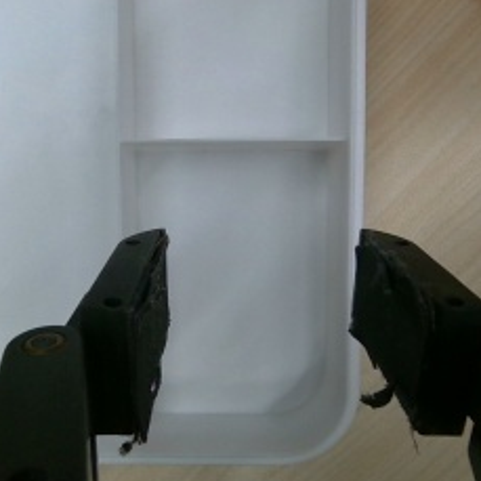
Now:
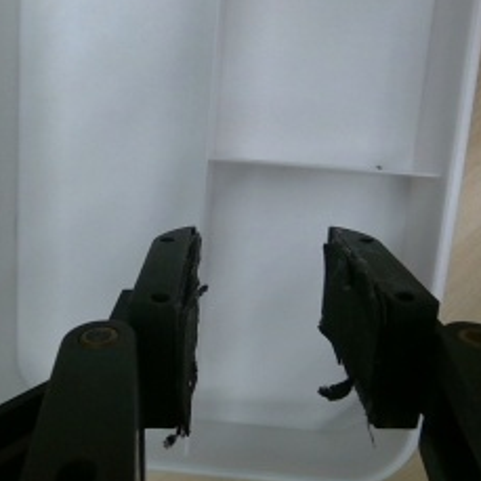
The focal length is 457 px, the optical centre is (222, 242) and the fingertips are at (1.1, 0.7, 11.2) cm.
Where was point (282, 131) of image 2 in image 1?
[197, 110]
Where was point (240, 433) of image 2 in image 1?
[189, 423]
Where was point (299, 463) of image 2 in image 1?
[246, 445]
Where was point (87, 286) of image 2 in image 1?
[24, 290]
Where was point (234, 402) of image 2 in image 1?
[180, 394]
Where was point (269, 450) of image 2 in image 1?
[218, 436]
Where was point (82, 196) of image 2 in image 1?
[10, 196]
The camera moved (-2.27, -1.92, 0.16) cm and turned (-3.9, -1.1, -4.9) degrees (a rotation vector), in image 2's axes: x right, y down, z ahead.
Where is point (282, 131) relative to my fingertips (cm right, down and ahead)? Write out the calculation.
Match in image 1: (197, 110)
Lens distortion: small
With the camera's turn undone = (197, 110) rotated by (3.9, 1.1, 4.9) degrees = (218, 74)
Parallax in x = 218 − 282 = -64 px
Pixels from centre = 218 − 222 = -4 px
Depth = (focal length × move right − pixels from centre × move ahead) / parallax = (457 × (-2.27) − (-4) × 0.16) / (-64) = (-1037.39 − (-0.64)) / (-64) = -1036.75 / (-64) = 16.2 cm
Right of the camera = (x − centre x) × depth / focal length = (282 − 222) × 16.2 / 457 = 2.1 cm
Down from the camera = (y − centre y) × depth / focal length = (131 − 242) × 16.2 / 457 = -3.9 cm
From the fingertips = (right, down, depth) − fingertips = (2.1, -3.9, 16.2) − (1.1, 0.7, 11.2) = (1.0, -4.6, 5.0) cm
If I closed now, would that point be between the fingertips? no
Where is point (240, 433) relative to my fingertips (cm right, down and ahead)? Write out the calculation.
Match in image 1: (189, 423)
Lens distortion: small
With the camera's turn undone = (189, 423) rotated by (3.9, 1.1, 4.9) degrees = (185, 385)
Parallax in x = 185 − 240 = -55 px
Pixels from centre = 185 − 222 = -37 px
Depth = (focal length × move right − pixels from centre × move ahead) / parallax = (457 × (-2.27) − (-37) × 0.16) / (-55) = (-1037.39 − (-5.92)) / (-55) = -1031.47 / (-55) = 18.8 cm
Right of the camera = (x − centre x) × depth / focal length = (240 − 222) × 18.8 / 457 = 0.7 cm
Down from the camera = (y − centre y) × depth / focal length = (433 − 242) × 18.8 / 457 = 7.9 cm
From the fingertips = (right, down, depth) − fingertips = (0.7, 7.9, 18.8) − (1.1, 0.7, 11.2) = (-0.4, 7.2, 7.6) cm
If I closed now, would that point be between the fingertips? no
